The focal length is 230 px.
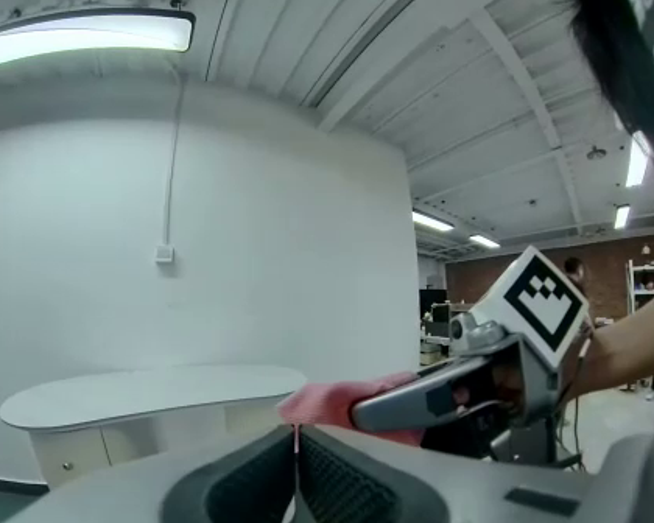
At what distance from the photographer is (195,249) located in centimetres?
113.5

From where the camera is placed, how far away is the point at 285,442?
0.256ft

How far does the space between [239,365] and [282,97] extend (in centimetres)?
192.6

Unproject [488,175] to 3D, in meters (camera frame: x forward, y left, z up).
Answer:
(2.668, -1.985, 1.113)

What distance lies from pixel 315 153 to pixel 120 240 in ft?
4.588

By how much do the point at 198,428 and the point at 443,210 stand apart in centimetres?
436.2

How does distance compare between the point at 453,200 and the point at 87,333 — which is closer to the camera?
the point at 87,333

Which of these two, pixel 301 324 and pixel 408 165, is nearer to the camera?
pixel 301 324

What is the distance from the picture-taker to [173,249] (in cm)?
107.1

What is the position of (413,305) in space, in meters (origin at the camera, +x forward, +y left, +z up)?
(2.000, -0.763, -0.370)

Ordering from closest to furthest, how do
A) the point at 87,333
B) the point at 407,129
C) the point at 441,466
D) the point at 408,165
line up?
the point at 441,466 < the point at 87,333 < the point at 407,129 < the point at 408,165

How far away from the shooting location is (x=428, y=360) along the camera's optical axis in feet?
12.818

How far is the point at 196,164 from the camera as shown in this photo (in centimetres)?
122.4

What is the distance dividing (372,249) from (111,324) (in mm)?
1758

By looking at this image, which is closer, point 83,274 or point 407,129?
point 83,274

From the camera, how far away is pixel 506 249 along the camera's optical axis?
4825 millimetres

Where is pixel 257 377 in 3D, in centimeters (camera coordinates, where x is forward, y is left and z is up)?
(87.8, 28.8, -49.0)

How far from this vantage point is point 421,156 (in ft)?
8.228

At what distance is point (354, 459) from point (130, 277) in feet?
4.284

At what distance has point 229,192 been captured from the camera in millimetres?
1301

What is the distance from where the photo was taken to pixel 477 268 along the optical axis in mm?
5277

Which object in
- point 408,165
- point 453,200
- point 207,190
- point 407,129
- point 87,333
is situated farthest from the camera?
point 453,200

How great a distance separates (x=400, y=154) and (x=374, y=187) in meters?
0.678
